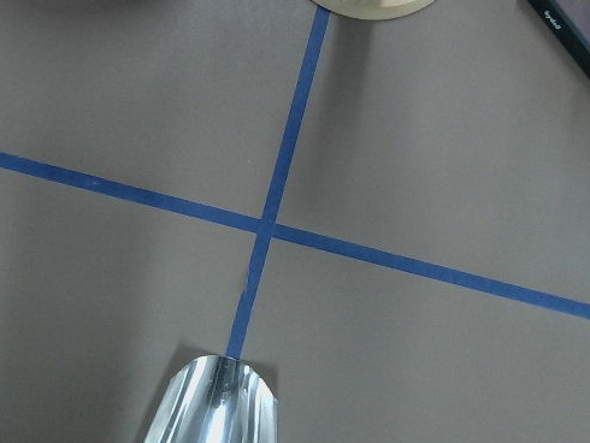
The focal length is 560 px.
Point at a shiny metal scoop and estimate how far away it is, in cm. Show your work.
Pixel: (217, 411)
Endpoints: (158, 409), (276, 409)
Size in pixels = 276 - 158 = 118 px
True size ≈ 7.6 cm
Distance from the camera = focal length · true size / size in pixels = 560 · 7.6 / 118 = 36.1 cm
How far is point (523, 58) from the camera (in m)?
0.398
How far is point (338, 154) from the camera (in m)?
0.384
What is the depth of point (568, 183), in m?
0.396
